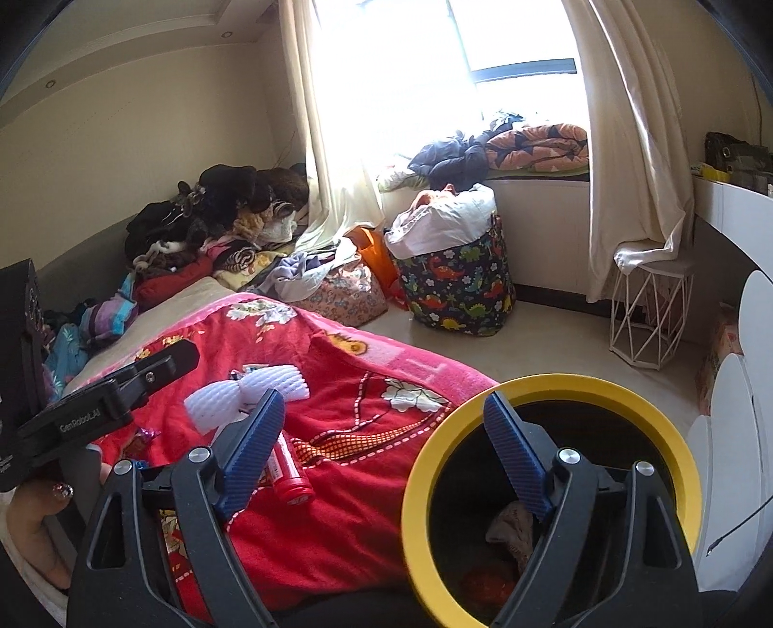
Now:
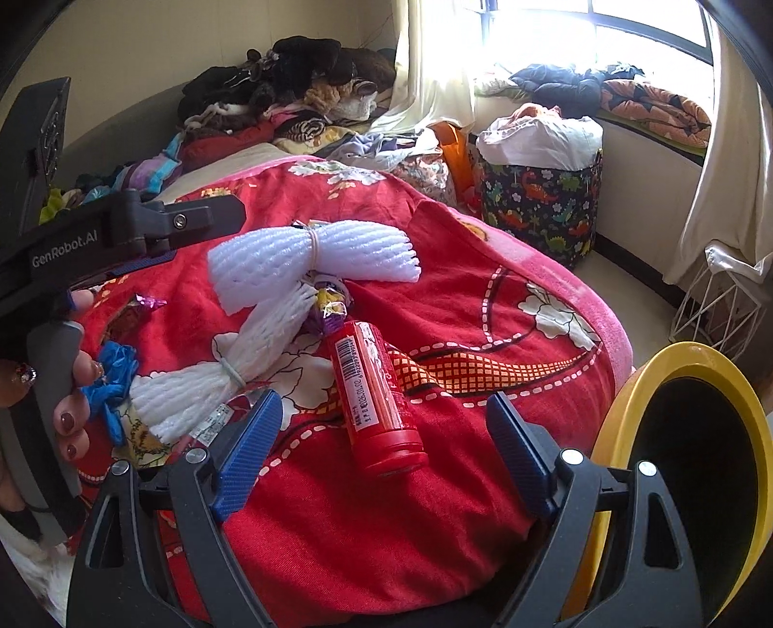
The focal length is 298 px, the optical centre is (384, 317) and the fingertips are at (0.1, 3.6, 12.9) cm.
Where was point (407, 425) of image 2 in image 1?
[301, 476]
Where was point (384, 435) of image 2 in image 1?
[286, 481]
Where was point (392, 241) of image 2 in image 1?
[287, 376]
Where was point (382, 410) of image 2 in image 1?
[285, 470]
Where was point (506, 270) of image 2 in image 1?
[370, 374]
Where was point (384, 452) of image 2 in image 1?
[287, 489]
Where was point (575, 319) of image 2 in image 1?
[423, 393]
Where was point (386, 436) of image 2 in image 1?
[286, 481]
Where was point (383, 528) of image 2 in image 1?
[302, 536]
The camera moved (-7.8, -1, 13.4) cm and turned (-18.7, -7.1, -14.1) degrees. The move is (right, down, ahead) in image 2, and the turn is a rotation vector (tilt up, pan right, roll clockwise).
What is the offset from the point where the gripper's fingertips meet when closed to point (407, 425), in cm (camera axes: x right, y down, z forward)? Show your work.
Same point in image 1: (301, 476)
Lens distortion: too large to triangulate
Depth by eye ≈ 13.3 cm
Right of the camera ≈ 1.1 cm
Down from the camera ≈ 5.1 cm
From the fingertips = (right, down, depth) - fingertips = (1.1, 5.1, 13.3) - (0.1, 3.6, 12.9) = (1.0, 1.5, 0.4) cm
If I closed now, would that point be between the fingertips? maybe
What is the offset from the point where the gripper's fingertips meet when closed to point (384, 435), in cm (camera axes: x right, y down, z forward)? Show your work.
Same point in image 1: (286, 481)
Lens distortion: too large to triangulate
Depth by eye ≈ 12.5 cm
Right of the camera ≈ 0.0 cm
Down from the camera ≈ 5.2 cm
From the fingertips = (right, down, depth) - fingertips = (0.0, 5.2, 12.5) - (0.1, 3.6, 12.9) = (-0.1, 1.6, -0.4) cm
If I closed now, would that point be between the fingertips? maybe
